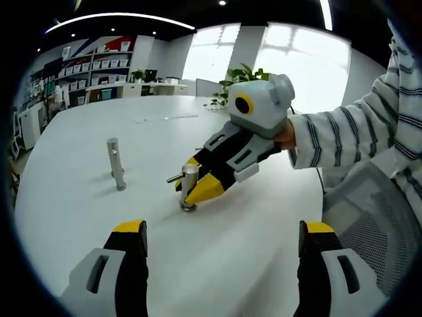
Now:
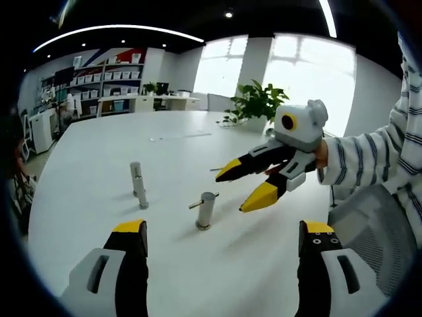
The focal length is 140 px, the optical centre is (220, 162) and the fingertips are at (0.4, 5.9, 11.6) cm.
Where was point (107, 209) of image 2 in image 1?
[85, 192]
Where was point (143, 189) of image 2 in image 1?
[121, 169]
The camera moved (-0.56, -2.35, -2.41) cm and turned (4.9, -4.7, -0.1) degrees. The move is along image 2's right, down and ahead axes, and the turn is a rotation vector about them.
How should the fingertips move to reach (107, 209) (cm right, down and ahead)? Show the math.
In image 1: (85, 192)
Lens distortion: too large to triangulate
Depth by eye ~ 17.8 cm
Right of the camera ~ -20.1 cm
Down from the camera ~ 8.5 cm
Offset = (right, down, depth) - fingertips = (-20.1, 8.5, 17.8) - (0.4, 5.9, 11.6) = (-20.5, 2.6, 6.2) cm
Between the fingers? no
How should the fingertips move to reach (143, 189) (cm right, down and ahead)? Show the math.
In image 1: (121, 169)
Lens distortion: too large to triangulate
Depth by eye ~ 20.0 cm
Right of the camera ~ -12.6 cm
Down from the camera ~ 4.5 cm
Offset = (right, down, depth) - fingertips = (-12.6, 4.5, 20.0) - (0.4, 5.9, 11.6) = (-13.0, -1.4, 8.4) cm
Between the fingers? no
